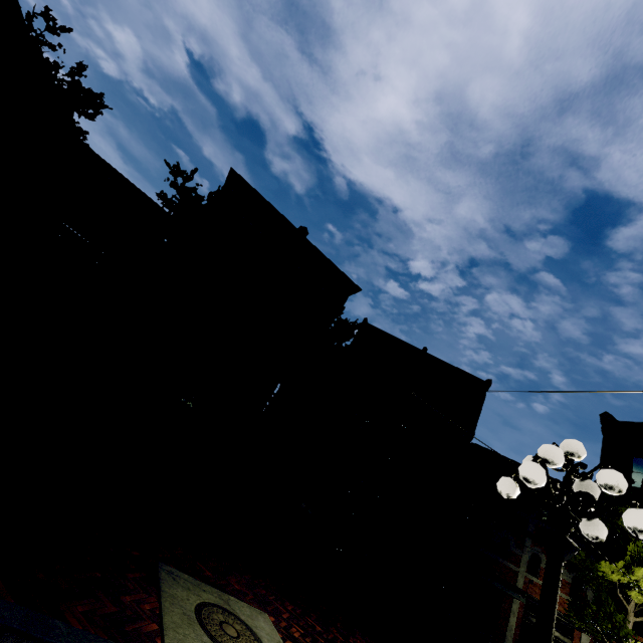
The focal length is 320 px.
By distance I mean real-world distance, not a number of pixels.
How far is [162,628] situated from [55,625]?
4.47 ft

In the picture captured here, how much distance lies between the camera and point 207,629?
150 inches

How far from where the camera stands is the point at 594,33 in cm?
7962

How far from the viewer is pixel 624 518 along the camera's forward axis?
3014 mm

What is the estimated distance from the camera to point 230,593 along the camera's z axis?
519 cm

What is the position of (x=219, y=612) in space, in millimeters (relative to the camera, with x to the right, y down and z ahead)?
(-1383, 3944, 4359)

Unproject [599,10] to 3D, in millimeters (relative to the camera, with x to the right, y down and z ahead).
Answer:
(67397, -75441, 78000)

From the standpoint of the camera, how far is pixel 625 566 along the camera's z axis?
1573 centimetres

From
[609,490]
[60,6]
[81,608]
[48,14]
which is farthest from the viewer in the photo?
[60,6]

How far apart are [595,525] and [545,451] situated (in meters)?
1.08

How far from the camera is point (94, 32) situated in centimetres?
7244

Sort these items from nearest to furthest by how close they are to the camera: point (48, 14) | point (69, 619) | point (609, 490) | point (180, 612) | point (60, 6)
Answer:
point (69, 619) < point (609, 490) < point (180, 612) < point (48, 14) < point (60, 6)

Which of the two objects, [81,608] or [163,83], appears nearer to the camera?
[81,608]

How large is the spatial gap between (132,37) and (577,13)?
4244 inches

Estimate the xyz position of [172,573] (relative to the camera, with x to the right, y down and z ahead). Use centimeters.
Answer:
(-213, 360, 460)

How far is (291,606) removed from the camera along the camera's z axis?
630cm

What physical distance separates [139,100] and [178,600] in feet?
339

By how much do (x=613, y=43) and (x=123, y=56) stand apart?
11876cm

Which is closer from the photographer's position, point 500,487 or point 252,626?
point 500,487

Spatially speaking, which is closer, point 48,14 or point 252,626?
point 252,626

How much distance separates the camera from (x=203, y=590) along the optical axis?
15.3 ft

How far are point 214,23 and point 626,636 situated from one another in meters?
116

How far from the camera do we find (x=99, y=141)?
76.8m
